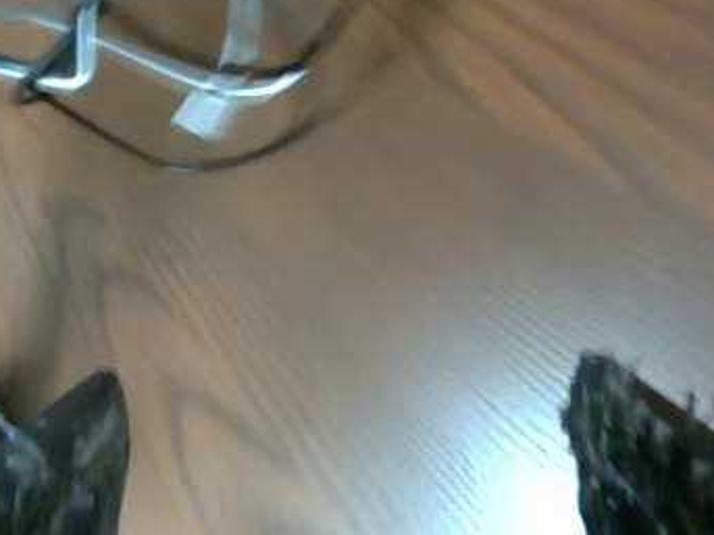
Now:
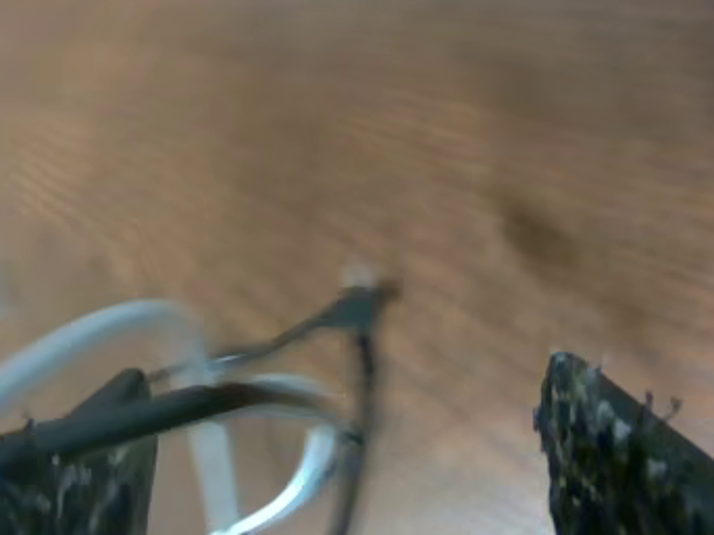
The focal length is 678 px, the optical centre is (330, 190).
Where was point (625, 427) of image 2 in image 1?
on the gripper
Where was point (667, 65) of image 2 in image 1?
out of view
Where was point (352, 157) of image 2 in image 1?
out of view
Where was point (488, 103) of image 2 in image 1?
out of view
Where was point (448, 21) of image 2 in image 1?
out of view
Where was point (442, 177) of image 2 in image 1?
out of view
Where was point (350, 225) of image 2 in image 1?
out of view
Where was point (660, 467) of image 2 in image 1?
on the gripper
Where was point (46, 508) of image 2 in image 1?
on the gripper
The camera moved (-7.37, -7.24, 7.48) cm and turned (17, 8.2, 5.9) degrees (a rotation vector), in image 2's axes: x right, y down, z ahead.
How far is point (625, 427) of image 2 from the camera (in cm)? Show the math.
Same point in image 1: it moves with the camera, so can't triangulate
Depth by eye ≈ 7.9 cm
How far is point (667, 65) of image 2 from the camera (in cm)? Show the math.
Same point in image 1: out of view, so can't triangulate
Depth by eye ≈ 23.7 cm
